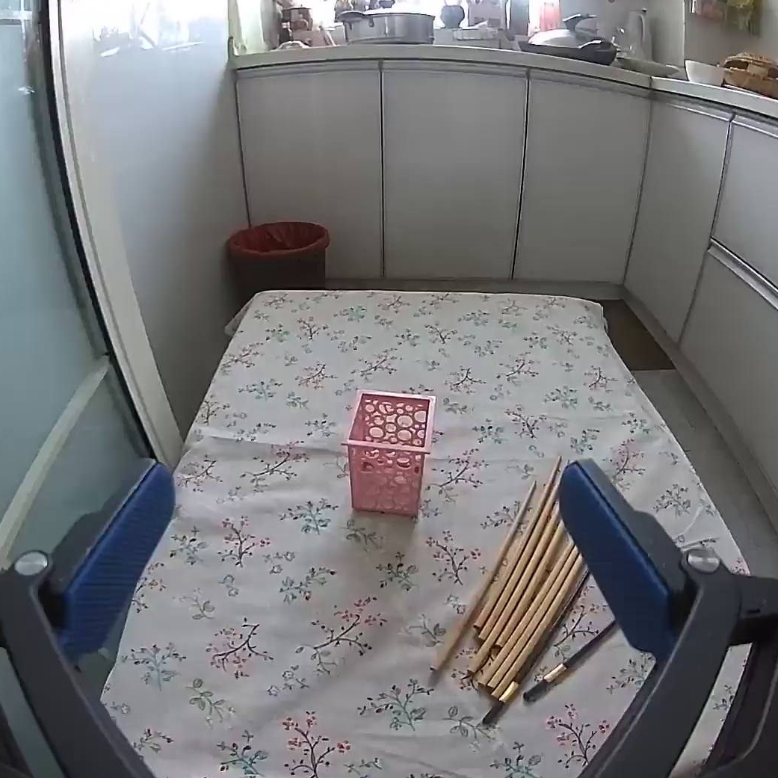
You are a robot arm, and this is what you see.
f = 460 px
Q: In the robot's view, is the pink basket @ (x=383, y=476) narrower than 140mm? (yes/no)
A: yes
Q: In the image, is the pink basket @ (x=383, y=476) up or down from the white cloth @ (x=287, y=621)?
A: up
